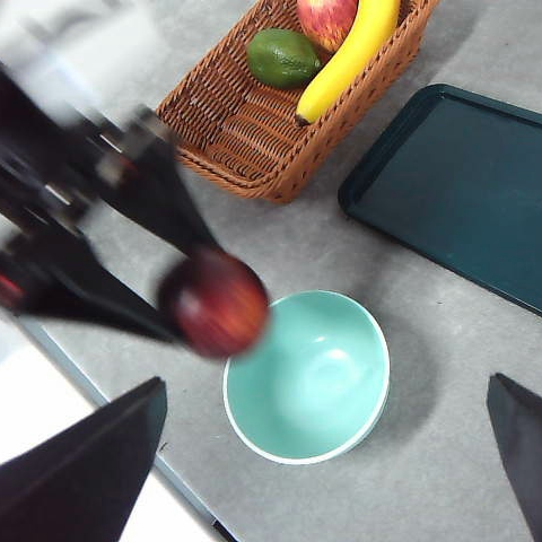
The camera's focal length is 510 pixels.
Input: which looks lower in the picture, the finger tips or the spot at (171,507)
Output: the spot at (171,507)
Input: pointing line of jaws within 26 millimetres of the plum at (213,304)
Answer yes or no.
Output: no
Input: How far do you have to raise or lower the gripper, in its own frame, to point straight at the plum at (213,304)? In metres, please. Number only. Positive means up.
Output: -0.025
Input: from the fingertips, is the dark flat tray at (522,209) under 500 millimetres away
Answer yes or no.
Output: yes
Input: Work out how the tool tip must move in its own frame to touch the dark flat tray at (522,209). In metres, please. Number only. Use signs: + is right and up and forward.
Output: 0.155, -0.031, 0.293
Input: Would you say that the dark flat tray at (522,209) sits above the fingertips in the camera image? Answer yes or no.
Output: yes
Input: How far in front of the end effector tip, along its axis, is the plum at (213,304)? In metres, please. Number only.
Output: 0.104
